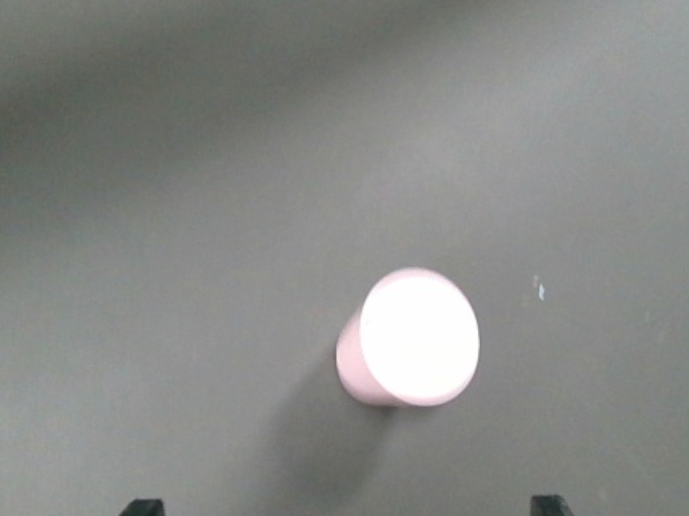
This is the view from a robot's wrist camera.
viewer distance to the spot at pixel 229,275 (meters):
0.422
sensor-to-spot at pixel 68,82 distance (meters):
0.432
the spot at pixel 681,444 distance to camera (meters):
0.493
the spot at pixel 250,492 range from camera (meters):
0.379
depth at the spot at pixel 102,171 (meters):
0.419
the spot at pixel 41,196 depth value (meters):
0.402
distance camera to the spot at pixel 290,164 (meters):
0.464
